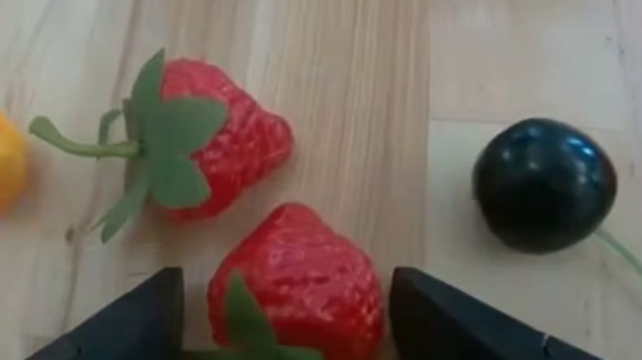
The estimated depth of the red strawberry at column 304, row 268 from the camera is 3.6 in.
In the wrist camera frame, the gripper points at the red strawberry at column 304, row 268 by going up.
